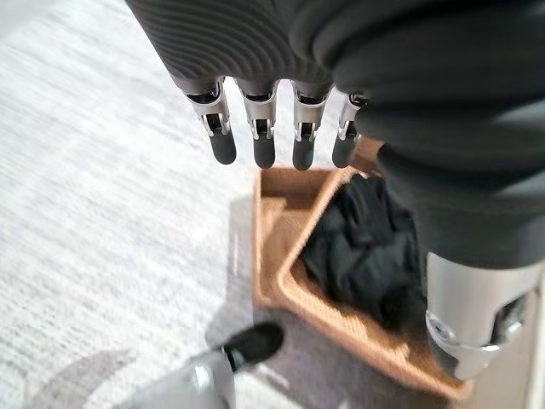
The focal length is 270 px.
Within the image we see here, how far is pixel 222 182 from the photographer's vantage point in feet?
2.267

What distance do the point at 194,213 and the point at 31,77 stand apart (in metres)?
0.601

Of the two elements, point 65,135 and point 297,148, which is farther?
point 65,135

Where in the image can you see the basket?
(273, 256)

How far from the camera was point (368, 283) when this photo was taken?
43.2 centimetres

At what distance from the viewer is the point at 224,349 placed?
1.677 feet

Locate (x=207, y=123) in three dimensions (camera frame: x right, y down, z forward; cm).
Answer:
(-3.8, -4.9, 13.9)

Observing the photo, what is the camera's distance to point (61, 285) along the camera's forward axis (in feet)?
1.809

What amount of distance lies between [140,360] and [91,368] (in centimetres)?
8.7

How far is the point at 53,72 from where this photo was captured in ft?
2.403

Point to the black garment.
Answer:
(363,246)

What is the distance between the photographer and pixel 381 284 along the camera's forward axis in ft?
1.399

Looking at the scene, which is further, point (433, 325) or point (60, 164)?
point (60, 164)

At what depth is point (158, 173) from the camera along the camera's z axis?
67.5 cm

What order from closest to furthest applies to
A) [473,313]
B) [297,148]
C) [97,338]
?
[473,313]
[297,148]
[97,338]

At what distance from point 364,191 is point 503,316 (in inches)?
18.65

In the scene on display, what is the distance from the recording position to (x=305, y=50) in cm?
6.2

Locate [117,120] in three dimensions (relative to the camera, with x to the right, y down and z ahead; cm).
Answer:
(-43.5, -25.9, 71.1)

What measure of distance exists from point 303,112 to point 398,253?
380mm
